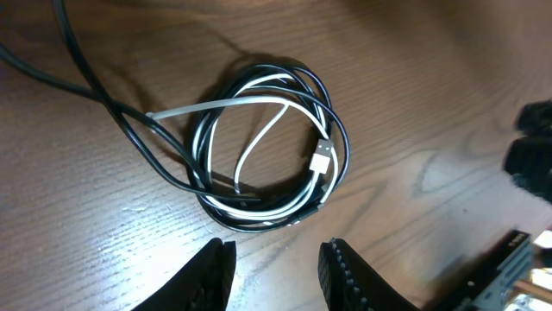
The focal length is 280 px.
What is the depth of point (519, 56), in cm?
38.5
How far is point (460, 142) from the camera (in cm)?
34.6
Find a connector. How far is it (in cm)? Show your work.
Position in the image: (321, 156)
Edge pixels: (316, 172), (327, 140)
Span in pixels = √((327 − 316)² + (172 − 140)²) = 34 px
Actual span ≈ 2.7 cm
Depth = focal length × actual span / span in pixels = 280 × 2.7 / 34 = 22.2 cm
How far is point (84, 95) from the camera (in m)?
0.159
